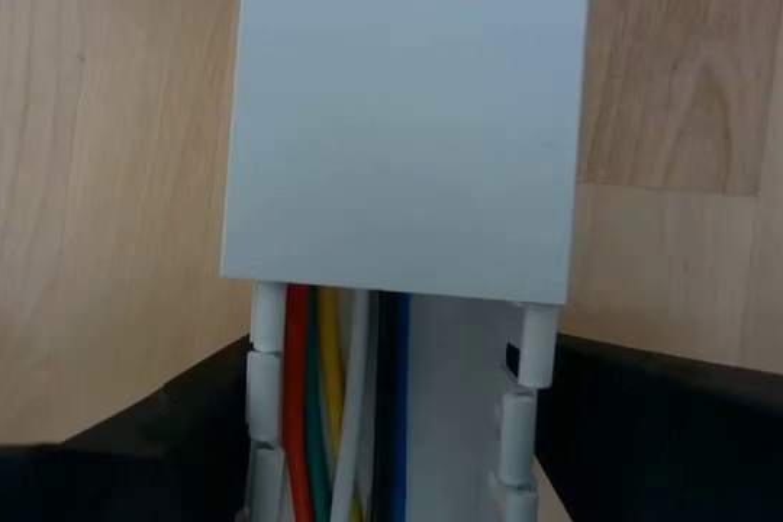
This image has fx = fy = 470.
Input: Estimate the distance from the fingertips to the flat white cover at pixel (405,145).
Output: Roughly 2.1 inches
